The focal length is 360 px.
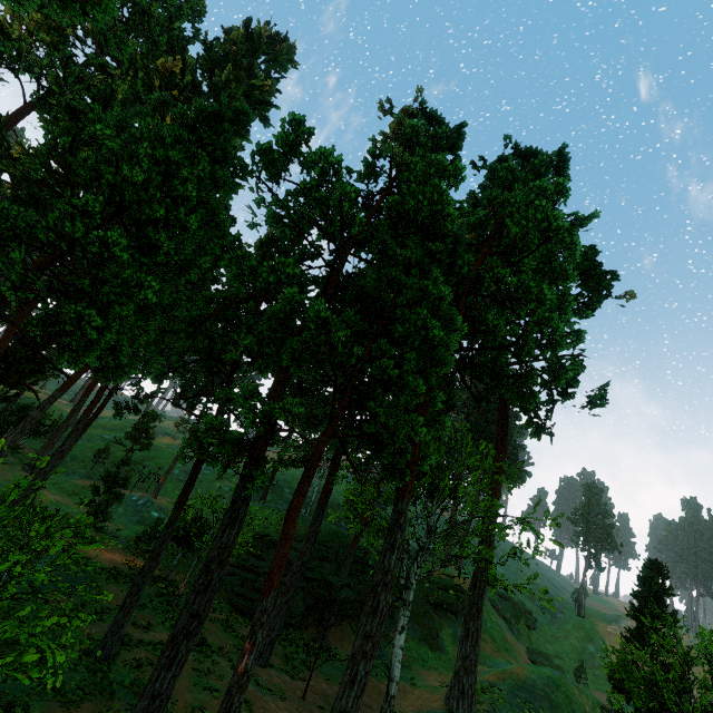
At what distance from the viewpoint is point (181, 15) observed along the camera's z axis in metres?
41.8

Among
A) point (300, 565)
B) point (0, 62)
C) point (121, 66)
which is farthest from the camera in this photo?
point (121, 66)

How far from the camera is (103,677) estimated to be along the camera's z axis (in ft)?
44.3

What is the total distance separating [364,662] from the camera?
46.9 feet

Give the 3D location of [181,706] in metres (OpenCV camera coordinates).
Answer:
(-6.65, 13.28, 13.51)

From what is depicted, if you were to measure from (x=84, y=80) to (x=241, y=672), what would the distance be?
49511mm

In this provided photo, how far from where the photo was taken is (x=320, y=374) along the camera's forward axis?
16828 millimetres

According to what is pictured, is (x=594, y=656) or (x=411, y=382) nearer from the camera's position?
(x=411, y=382)

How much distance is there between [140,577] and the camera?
1587 centimetres

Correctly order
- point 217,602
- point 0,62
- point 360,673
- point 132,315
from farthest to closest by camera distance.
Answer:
point 0,62, point 217,602, point 360,673, point 132,315

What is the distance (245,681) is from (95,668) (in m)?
8.96

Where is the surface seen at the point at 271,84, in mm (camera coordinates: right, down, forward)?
(-11736, -37511, 49094)

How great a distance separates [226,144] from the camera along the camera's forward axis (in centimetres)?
1603

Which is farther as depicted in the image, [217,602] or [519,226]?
[217,602]

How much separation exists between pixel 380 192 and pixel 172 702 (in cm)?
2884

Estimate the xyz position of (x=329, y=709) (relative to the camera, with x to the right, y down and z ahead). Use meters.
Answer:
(-1.45, 18.79, 19.00)

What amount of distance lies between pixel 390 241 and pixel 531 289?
9782 mm

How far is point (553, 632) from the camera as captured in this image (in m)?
59.8

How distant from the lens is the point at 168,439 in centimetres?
6906

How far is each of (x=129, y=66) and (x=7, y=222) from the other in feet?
127

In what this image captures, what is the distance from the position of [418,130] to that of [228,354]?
58.2 feet

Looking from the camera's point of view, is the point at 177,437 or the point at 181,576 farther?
the point at 177,437

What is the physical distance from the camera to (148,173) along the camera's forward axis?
43.8 ft
